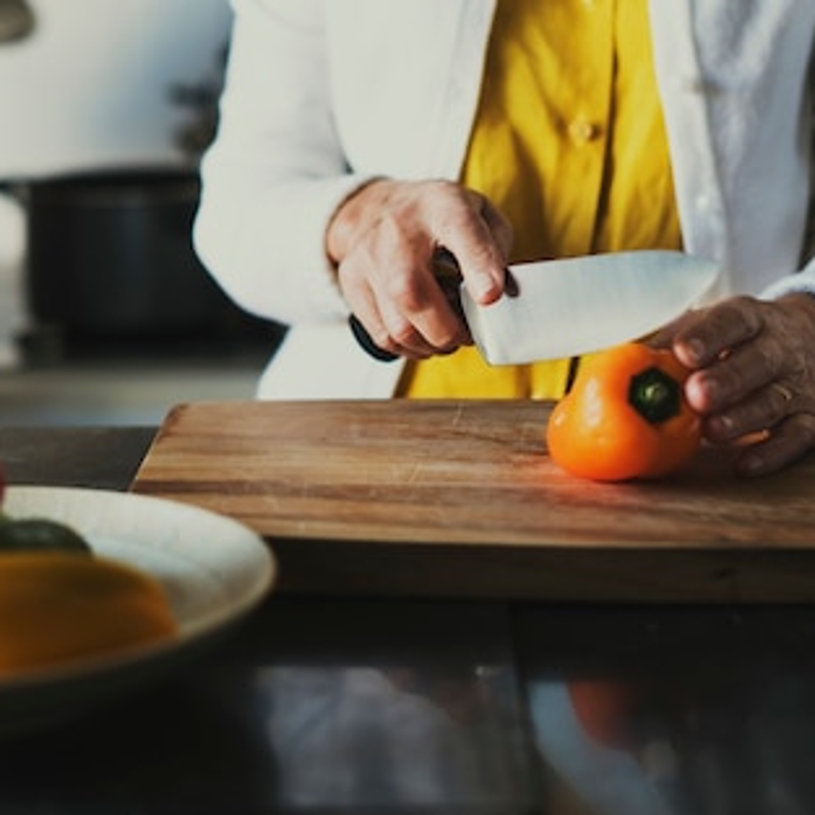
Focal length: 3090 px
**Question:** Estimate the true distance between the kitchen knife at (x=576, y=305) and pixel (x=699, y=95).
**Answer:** roughly 32 centimeters

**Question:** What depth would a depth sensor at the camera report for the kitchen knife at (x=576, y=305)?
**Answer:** roughly 249 centimeters

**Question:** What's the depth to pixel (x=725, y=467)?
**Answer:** roughly 244 centimeters

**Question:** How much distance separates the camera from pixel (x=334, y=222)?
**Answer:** roughly 266 centimeters

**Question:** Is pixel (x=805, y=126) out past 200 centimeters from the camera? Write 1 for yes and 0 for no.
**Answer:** 1

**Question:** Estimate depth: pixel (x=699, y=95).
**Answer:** roughly 271 centimeters

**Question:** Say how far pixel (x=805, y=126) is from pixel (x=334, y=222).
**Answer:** roughly 47 centimeters

